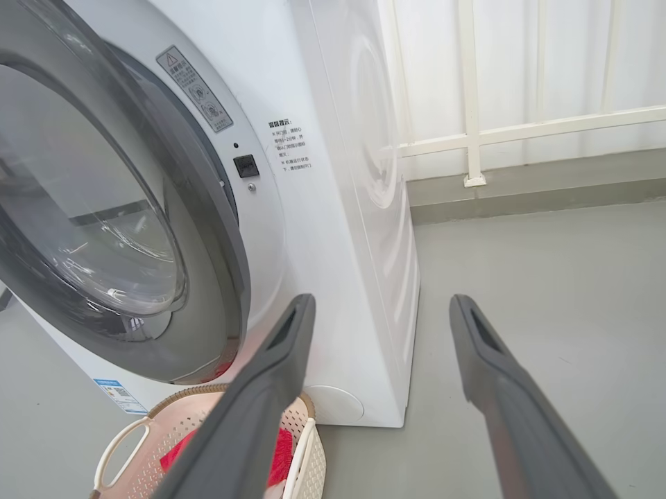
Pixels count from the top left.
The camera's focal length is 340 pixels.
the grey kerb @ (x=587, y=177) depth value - 976 millimeters.
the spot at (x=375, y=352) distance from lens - 438 millimeters.
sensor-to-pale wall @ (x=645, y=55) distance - 878 millimeters.
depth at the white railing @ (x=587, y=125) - 979 millimeters.
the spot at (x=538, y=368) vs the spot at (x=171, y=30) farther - The spot at (x=538, y=368).
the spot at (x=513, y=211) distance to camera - 1038 millimeters.
